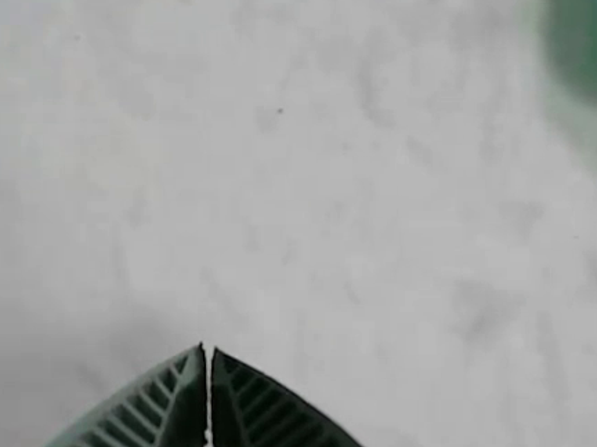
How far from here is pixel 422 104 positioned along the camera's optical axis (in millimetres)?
172

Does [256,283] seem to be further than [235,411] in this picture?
Yes

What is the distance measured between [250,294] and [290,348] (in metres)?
0.018

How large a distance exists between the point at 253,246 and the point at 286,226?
0.010 metres

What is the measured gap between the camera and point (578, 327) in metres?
0.161

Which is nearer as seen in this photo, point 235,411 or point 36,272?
point 235,411

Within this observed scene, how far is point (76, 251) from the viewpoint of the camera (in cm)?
16.7

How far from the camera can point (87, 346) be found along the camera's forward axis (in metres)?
0.164

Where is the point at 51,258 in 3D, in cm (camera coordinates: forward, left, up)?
(16.7, 6.8, -1.0)

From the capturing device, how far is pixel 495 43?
17.4 centimetres

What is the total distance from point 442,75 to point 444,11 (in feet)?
0.059

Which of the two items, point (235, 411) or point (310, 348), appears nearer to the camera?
point (235, 411)

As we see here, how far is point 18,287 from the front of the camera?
16.7cm

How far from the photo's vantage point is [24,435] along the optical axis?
0.160m

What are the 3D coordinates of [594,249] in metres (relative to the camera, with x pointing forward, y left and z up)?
(0.164, -0.074, -0.007)

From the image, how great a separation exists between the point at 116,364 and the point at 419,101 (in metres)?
0.108

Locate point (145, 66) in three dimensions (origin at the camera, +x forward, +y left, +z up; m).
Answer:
(0.176, 0.043, 0.045)

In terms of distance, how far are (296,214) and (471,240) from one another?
0.046 meters

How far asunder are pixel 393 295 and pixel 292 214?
0.112ft

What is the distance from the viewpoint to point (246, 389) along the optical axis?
114 millimetres

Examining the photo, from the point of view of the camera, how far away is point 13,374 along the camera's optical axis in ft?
0.535
